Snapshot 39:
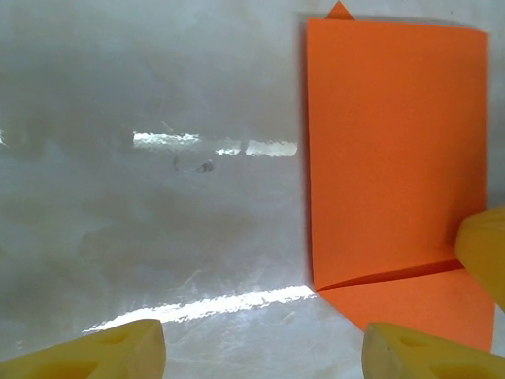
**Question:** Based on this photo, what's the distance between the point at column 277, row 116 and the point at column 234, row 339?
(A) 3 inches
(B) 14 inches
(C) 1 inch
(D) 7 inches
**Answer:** (A) 3 inches

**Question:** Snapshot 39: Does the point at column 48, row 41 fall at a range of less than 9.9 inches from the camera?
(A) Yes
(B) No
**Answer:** (A) Yes

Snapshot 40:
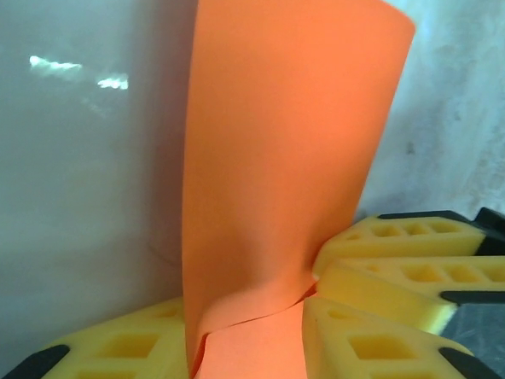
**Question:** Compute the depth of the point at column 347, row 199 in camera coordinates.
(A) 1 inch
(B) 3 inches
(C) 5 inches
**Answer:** (C) 5 inches

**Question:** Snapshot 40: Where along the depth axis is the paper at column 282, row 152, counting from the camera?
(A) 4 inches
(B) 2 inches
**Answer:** (A) 4 inches

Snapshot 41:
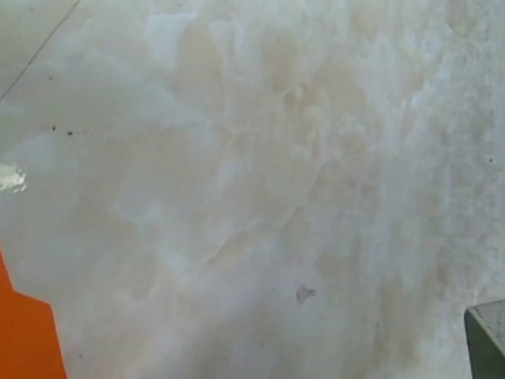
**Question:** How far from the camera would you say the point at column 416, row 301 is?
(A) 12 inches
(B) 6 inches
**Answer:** (A) 12 inches

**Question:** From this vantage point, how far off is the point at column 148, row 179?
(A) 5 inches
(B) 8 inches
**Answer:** (A) 5 inches

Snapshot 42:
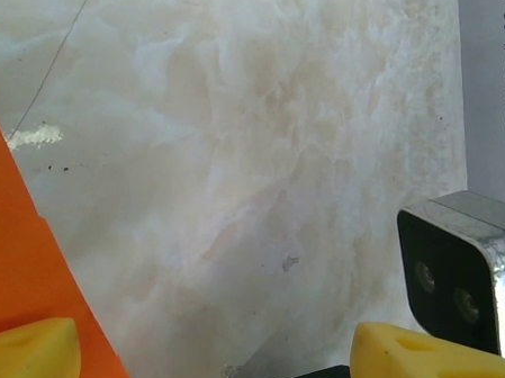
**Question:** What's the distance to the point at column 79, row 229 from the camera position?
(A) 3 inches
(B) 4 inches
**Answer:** (B) 4 inches

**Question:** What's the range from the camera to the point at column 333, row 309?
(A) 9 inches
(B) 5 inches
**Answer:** (A) 9 inches

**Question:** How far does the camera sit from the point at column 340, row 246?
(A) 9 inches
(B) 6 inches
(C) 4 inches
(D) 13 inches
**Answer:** (A) 9 inches

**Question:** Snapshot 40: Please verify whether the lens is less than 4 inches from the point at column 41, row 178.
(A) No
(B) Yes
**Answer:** (B) Yes

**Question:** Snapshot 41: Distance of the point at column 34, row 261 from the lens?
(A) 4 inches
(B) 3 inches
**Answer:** (A) 4 inches

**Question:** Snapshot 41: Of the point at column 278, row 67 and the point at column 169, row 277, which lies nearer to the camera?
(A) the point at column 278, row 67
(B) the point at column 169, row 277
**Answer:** (B) the point at column 169, row 277

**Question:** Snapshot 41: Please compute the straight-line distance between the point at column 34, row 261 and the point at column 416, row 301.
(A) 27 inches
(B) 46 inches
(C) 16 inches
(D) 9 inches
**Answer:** (D) 9 inches

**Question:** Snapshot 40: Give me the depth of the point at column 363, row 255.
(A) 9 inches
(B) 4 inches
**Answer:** (B) 4 inches

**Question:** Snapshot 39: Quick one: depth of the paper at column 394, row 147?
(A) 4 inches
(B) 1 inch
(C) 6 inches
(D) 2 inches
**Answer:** (C) 6 inches

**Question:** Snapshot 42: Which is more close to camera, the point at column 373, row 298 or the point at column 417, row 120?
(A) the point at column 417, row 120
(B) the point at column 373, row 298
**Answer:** (B) the point at column 373, row 298

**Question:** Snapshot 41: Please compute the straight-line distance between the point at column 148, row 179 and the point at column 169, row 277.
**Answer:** 1 inch

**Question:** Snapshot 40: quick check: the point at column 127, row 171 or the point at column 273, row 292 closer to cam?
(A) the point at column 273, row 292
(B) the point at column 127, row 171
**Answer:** (B) the point at column 127, row 171

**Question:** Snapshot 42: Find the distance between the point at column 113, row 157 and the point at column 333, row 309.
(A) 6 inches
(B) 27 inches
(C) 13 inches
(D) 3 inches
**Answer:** (A) 6 inches

